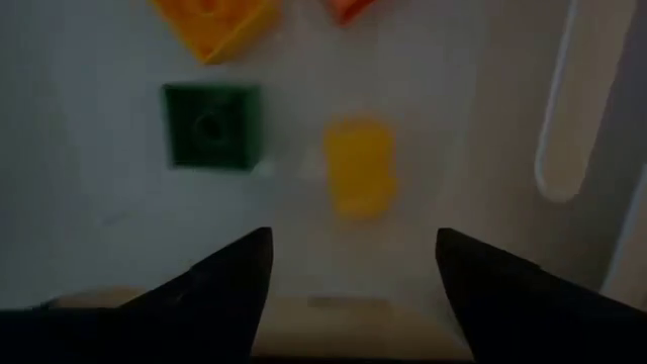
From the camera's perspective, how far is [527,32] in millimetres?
130

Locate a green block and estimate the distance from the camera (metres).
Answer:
[210,123], 0.129 metres

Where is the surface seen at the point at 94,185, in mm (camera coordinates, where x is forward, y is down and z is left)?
(156, 1, 112)

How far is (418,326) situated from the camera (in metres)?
0.180

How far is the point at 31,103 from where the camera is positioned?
5.68 inches

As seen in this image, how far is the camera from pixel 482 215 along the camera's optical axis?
0.515ft

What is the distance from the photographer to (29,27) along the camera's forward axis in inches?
5.31

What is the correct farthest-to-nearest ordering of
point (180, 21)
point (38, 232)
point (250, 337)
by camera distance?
point (38, 232) > point (180, 21) > point (250, 337)

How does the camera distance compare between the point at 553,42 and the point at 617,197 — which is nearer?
the point at 553,42

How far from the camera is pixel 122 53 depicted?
0.136 meters

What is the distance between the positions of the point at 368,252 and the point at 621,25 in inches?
5.50

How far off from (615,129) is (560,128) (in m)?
0.023

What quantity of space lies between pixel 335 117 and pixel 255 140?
0.035 meters

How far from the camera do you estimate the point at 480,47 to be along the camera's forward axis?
0.432 feet

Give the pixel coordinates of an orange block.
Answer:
(211, 20)

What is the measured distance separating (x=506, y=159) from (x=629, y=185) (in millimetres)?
59

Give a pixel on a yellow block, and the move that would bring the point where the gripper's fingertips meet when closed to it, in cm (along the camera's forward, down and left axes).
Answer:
[358, 166], offset (1.0, -2.5, -0.1)

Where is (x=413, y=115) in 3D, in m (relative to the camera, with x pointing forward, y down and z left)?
(0.142, -0.029, -0.038)

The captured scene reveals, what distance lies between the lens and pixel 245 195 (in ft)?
0.510

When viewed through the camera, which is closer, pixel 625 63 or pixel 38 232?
pixel 625 63
